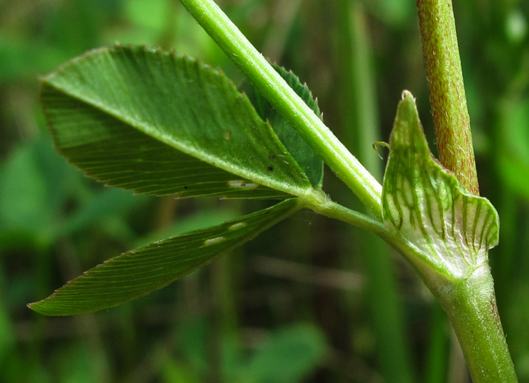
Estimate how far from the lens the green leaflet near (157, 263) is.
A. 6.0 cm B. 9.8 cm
A
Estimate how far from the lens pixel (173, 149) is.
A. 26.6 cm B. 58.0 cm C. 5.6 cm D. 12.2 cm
C
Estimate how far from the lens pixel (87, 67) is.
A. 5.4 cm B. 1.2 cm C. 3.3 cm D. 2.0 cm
A
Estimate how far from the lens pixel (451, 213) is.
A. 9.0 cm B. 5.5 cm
B
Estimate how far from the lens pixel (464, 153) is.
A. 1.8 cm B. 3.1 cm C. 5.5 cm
C
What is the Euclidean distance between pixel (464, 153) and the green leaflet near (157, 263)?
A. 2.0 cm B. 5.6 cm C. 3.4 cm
A
